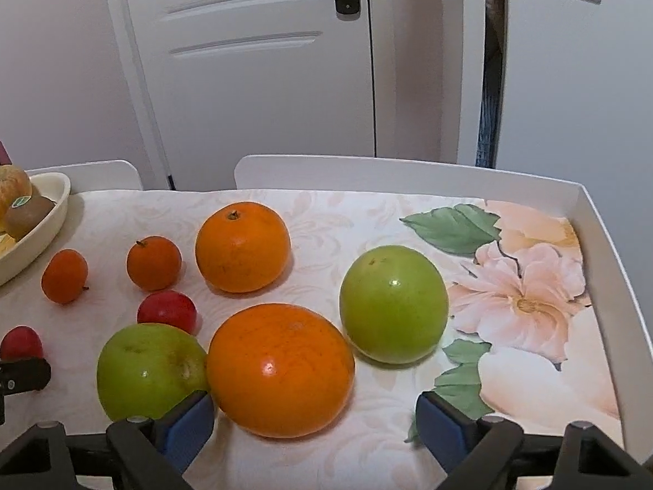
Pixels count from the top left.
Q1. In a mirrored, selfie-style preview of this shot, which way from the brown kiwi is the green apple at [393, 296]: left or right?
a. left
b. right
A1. a

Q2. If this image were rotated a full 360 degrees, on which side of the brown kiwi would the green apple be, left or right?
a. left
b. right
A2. b

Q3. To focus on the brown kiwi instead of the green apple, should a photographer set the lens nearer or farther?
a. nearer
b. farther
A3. b

